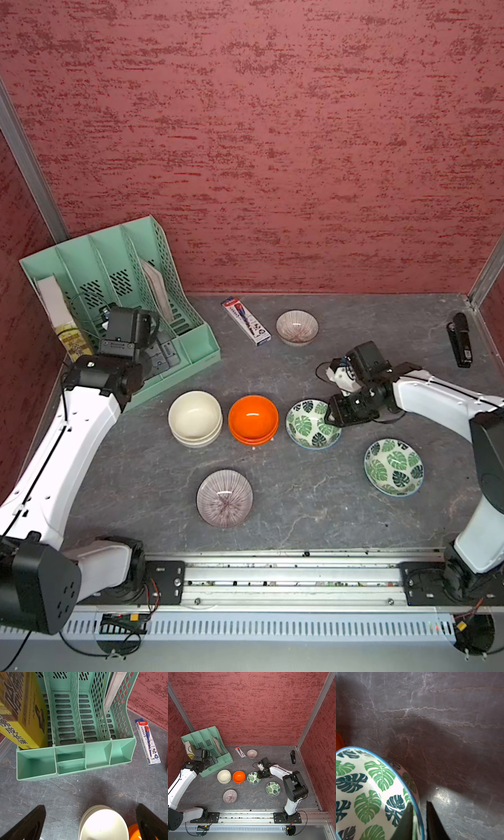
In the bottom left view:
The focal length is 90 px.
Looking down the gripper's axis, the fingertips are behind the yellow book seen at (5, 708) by 2.5 inches.
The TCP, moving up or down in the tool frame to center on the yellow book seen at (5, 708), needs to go 3.3 inches up.
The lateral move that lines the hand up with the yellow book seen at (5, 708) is 4.1 inches left.
